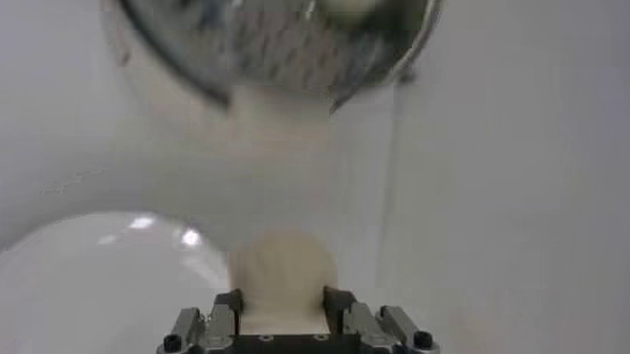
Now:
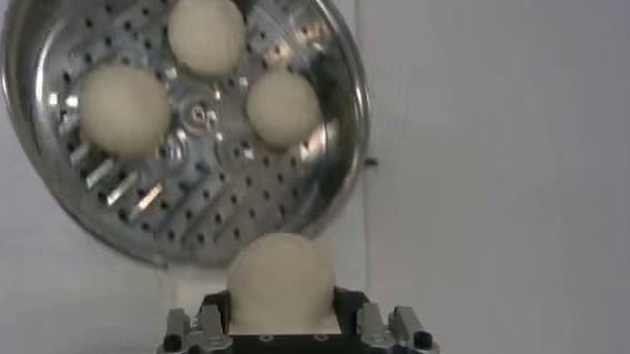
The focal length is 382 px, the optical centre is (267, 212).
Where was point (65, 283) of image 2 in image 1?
[92, 137]
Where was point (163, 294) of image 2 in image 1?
[189, 170]
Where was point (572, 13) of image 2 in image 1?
out of view
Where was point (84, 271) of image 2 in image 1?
[113, 130]
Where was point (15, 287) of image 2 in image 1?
[41, 131]
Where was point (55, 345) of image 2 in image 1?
[77, 198]
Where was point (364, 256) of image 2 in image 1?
[386, 175]
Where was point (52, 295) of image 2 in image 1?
[78, 147]
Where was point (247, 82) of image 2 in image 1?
out of view
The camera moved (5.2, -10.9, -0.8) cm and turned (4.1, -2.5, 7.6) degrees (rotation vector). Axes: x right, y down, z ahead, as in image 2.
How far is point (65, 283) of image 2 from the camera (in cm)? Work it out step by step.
Match in image 1: (92, 137)
Lens distortion: small
Without the rotation = (92, 137) rotated by (-4.1, 2.5, -7.6) degrees = (107, 188)
Parallax in y = 188 - 283 = -95 px
Pixels from centre = 188 - 212 = -24 px
Depth = (focal length * move down - pixels from centre * move ahead) / parallax = (382 * (-10.9) - (-24) * (-0.8)) / (-95) = (-4163.8 - 19.2) / (-95) = -4183 / (-95) = 44.0 cm
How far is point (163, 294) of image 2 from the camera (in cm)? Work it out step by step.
Match in image 1: (189, 170)
Lens distortion: small
Without the rotation = (189, 170) rotated by (-4.1, 2.5, -7.6) degrees = (203, 207)
Parallax in y = 207 - 294 = -87 px
Pixels from centre = 207 - 212 = -5 px
Depth = (focal length * move down - pixels from centre * move ahead) / parallax = (382 * (-10.9) - (-5) * (-0.8)) / (-87) = (-4163.8 - 4) / (-87) = -4167.8 / (-87) = 47.9 cm
